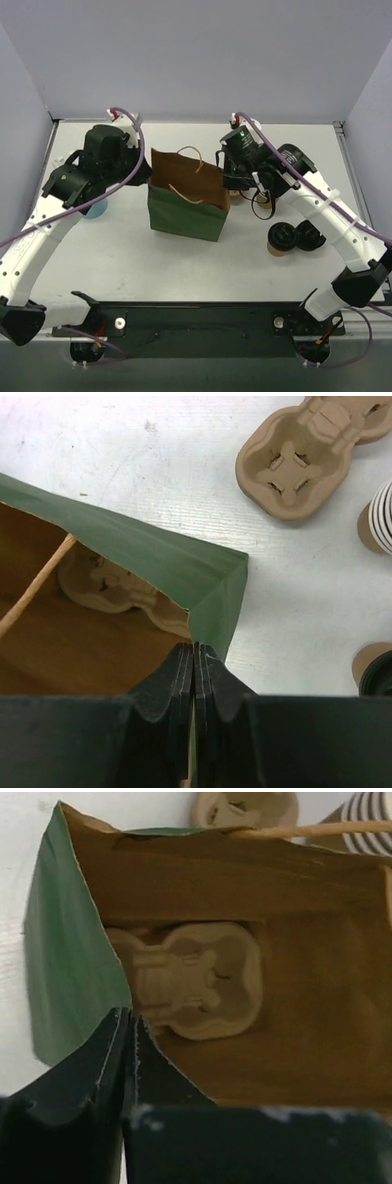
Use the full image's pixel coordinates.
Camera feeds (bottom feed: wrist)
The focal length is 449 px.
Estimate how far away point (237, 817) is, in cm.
48.1
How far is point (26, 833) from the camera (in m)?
0.43
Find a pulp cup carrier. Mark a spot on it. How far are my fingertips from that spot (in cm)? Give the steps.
Where the fingertips would meet: at (128, 1021), depth ≈ 14.9 cm
Pulp cup carrier: at (193, 976), depth ≈ 36.5 cm
Forward = object depth - fingertip depth = 36.5 - 14.9 = 21.6 cm
Right of the fingertips ≈ 4.6 cm
Down from the fingertips ≈ -1.2 cm
Straight-line distance = √(forward² + right² + down²) = √(21.6² + 4.6² + (-1.2)²) = 22.1 cm
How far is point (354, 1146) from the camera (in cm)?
3.1
